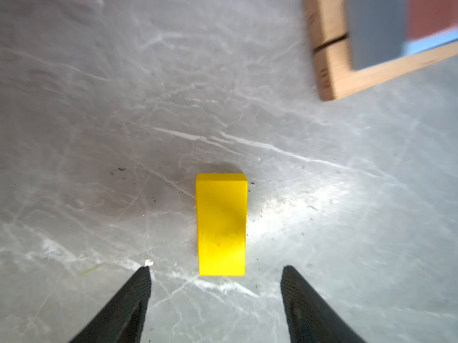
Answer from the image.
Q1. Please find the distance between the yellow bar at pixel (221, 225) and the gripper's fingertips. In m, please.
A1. 0.029 meters

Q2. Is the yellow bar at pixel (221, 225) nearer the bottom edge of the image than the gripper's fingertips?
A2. no

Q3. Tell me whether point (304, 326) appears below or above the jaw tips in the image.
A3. below

